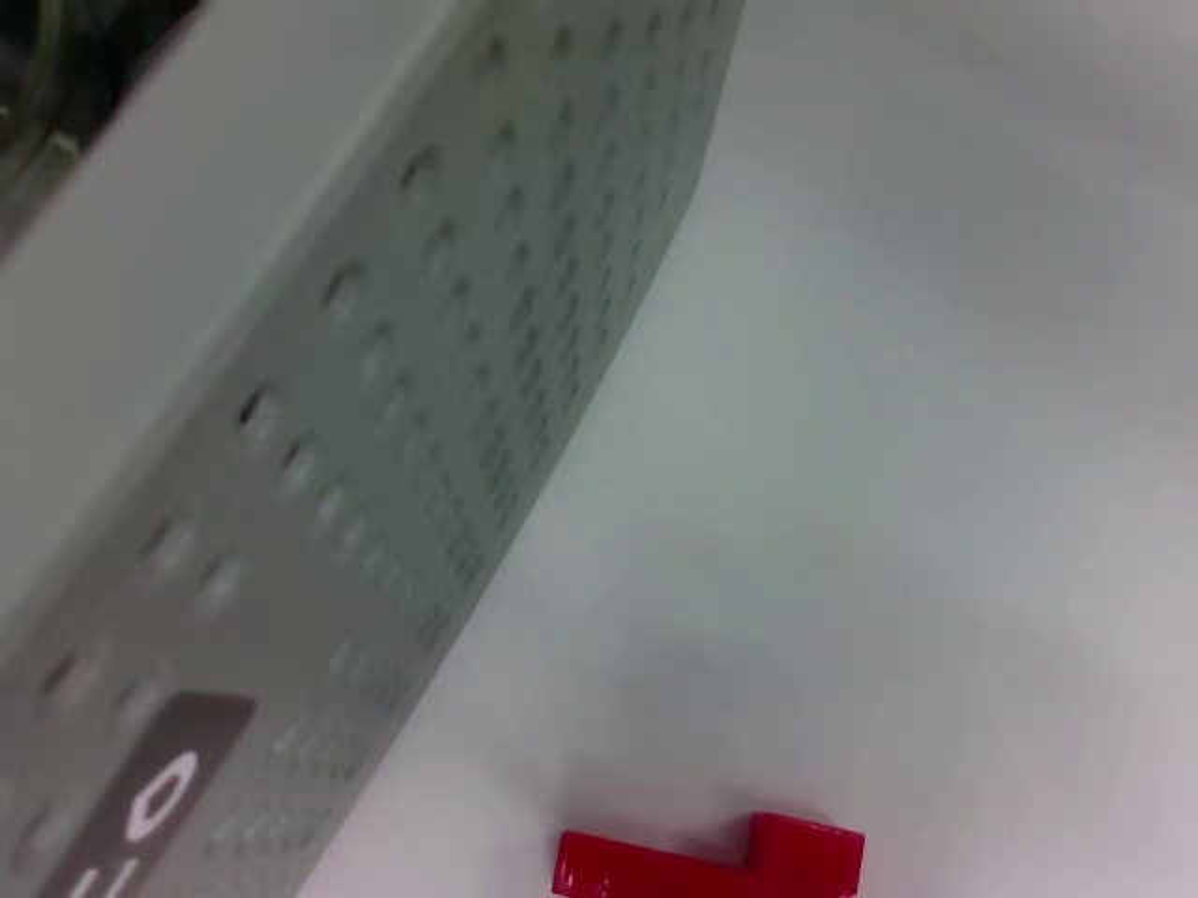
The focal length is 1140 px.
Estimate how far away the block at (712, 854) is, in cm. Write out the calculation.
True span: about 4.7 cm
Edges: (556, 854), (861, 854)
Span in the image = 861 - 556 = 305 px
Distance = focal length * true span / span in the image = 1140 * 4.7 / 305 = 17.6 cm
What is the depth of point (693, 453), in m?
0.209
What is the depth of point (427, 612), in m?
0.151
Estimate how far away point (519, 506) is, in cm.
18.0
